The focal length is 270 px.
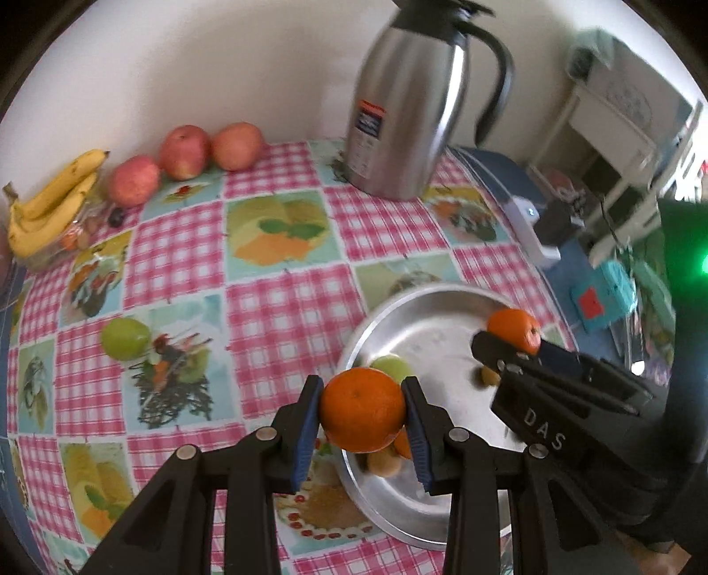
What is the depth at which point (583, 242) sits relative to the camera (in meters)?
0.40

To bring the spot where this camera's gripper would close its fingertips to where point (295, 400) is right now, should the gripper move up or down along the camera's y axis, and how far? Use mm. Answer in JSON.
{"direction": "down", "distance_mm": 36}

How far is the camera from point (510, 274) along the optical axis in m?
0.30

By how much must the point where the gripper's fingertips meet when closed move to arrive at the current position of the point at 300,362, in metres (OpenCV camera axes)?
(-0.048, 0.007, 0.085)

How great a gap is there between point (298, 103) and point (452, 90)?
225mm

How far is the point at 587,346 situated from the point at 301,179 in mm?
452

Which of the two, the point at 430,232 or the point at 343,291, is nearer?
the point at 343,291

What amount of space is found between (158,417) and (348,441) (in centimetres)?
18.5

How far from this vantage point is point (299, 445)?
72mm

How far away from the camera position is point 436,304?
0.782ft

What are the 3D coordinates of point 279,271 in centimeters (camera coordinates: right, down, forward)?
(-7.5, -3.8, 24.8)

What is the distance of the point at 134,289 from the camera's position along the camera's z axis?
0.21m

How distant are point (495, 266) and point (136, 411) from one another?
41.4cm

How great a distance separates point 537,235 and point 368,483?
36.1 centimetres

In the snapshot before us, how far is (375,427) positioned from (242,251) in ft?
0.73

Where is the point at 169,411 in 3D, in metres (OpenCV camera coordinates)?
(-0.158, 0.084, 0.175)

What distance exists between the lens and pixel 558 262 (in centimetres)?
33.9

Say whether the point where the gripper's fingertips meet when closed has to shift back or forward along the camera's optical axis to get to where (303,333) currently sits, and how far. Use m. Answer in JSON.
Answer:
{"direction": "forward", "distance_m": 0.096}

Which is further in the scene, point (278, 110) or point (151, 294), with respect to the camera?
point (278, 110)

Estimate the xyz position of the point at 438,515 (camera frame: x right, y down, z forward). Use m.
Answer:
(0.066, 0.169, 0.171)

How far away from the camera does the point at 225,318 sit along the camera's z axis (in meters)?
0.22

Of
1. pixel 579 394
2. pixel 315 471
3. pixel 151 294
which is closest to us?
pixel 579 394

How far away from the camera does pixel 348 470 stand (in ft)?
0.51

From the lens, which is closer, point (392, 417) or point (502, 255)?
point (392, 417)

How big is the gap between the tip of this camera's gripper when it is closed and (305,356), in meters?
0.10

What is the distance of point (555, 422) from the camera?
65 mm

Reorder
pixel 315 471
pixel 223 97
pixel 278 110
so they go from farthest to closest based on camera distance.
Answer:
pixel 278 110 → pixel 223 97 → pixel 315 471
